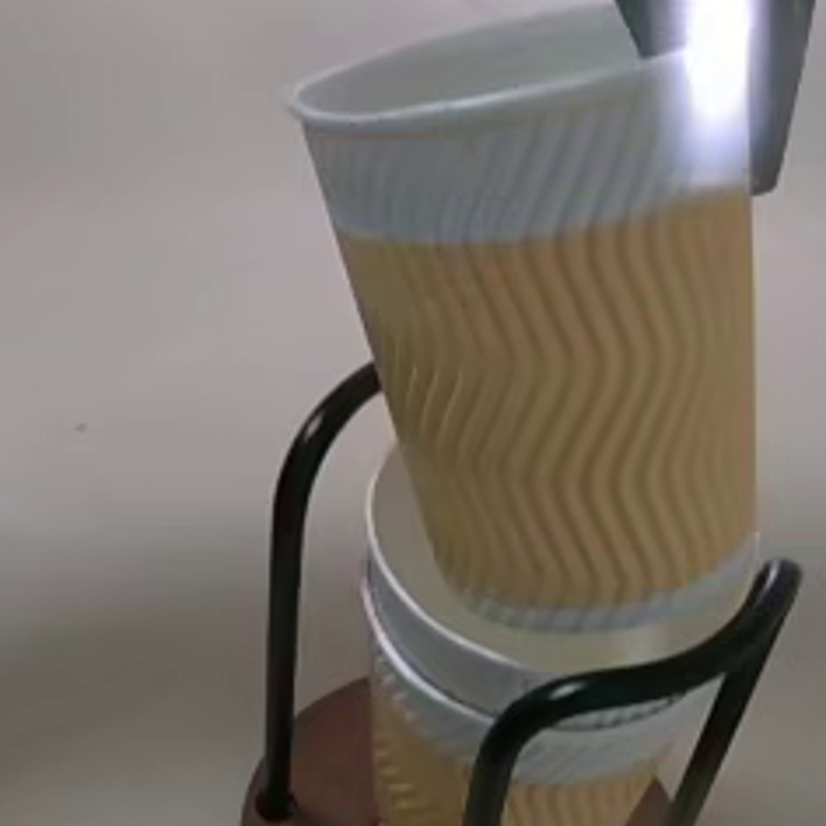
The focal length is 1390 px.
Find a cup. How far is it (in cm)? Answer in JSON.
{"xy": [530, 180], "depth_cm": 18.5}
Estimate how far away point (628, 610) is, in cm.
22.8
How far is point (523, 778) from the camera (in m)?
0.249
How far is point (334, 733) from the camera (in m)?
0.343
